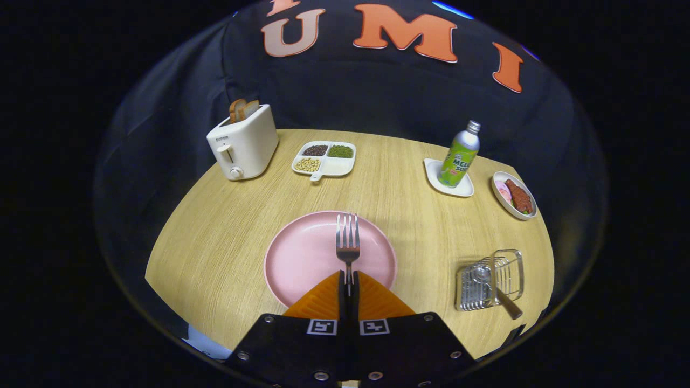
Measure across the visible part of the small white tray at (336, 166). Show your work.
True size ≈ 16.3 cm
Opposite edges: (292, 161), (354, 161)
Size in pixels = 354 - 292 = 62 px
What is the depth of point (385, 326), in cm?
6.1
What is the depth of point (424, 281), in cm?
24.4
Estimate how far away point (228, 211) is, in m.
0.339
